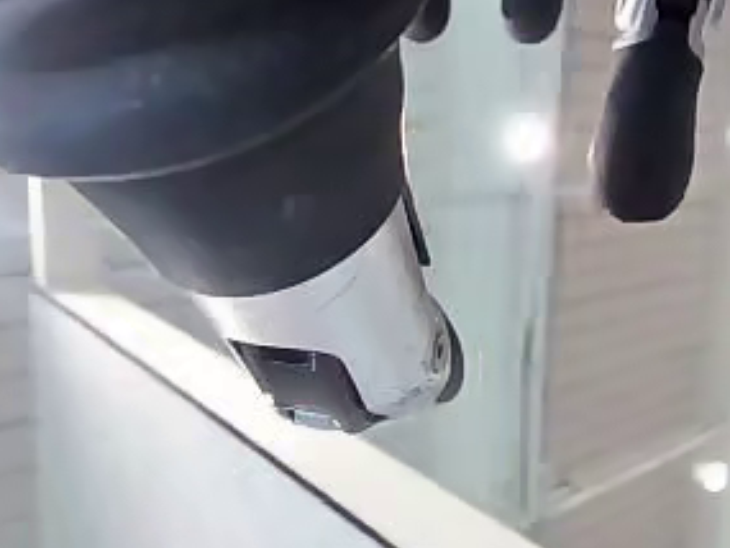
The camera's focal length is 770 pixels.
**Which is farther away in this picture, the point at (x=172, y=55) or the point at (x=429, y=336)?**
The point at (x=429, y=336)

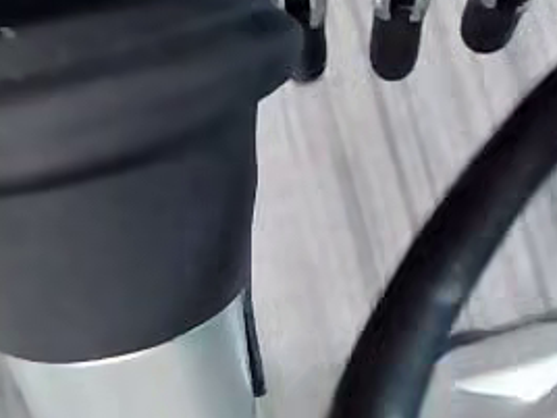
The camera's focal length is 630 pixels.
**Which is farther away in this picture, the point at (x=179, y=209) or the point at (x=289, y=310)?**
The point at (x=289, y=310)

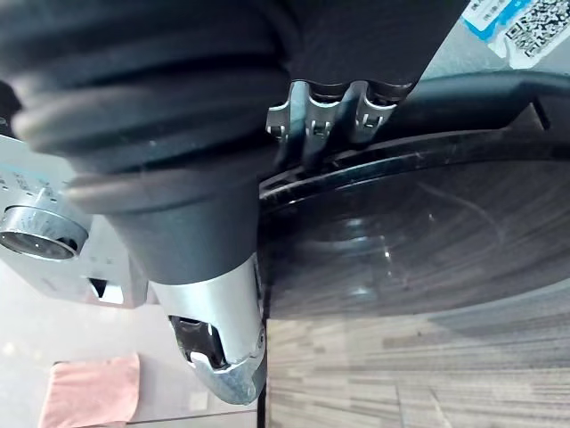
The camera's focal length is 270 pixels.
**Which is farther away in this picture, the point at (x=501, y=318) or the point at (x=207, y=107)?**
The point at (x=501, y=318)

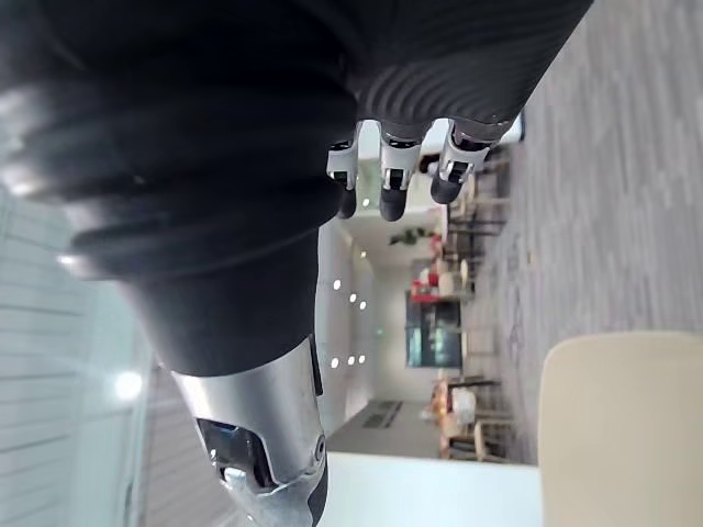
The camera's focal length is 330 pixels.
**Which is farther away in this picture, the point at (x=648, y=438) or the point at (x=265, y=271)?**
The point at (x=648, y=438)

